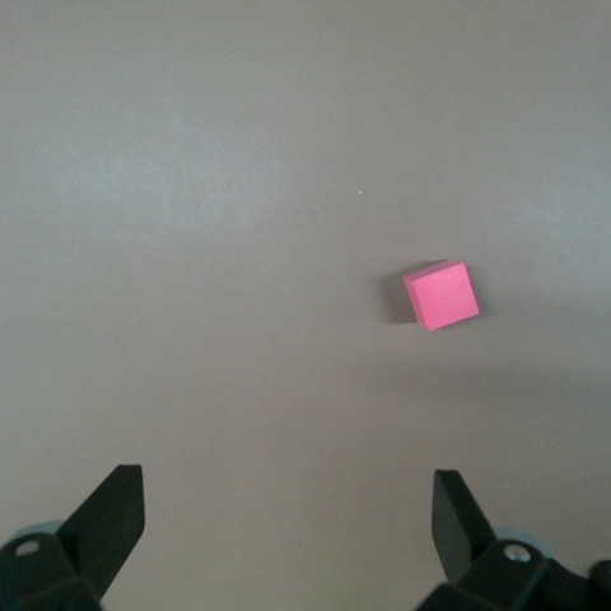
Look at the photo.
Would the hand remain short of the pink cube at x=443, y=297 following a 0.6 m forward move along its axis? no
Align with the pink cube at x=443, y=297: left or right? right
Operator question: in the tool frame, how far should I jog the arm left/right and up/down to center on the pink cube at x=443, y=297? 0.144 m to the right / 0.044 m up
